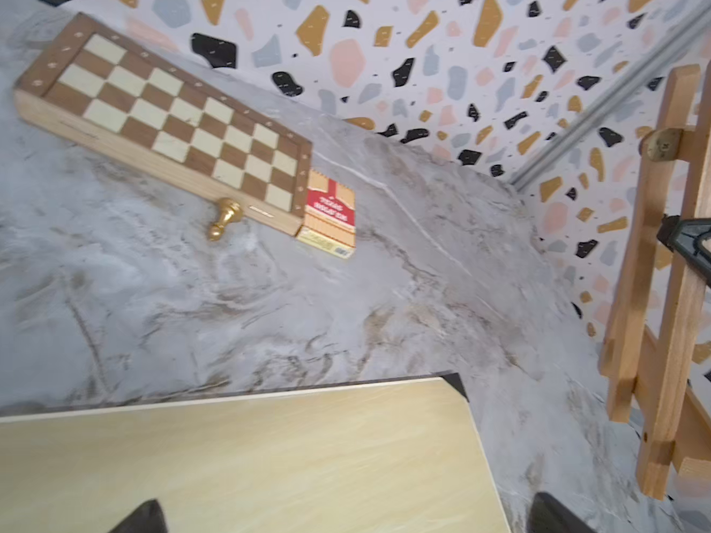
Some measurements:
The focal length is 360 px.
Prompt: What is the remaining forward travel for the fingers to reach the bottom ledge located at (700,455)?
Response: Approx. 4.4 in.

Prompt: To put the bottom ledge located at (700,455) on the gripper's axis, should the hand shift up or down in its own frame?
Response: Down.

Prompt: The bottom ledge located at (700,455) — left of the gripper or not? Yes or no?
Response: No.

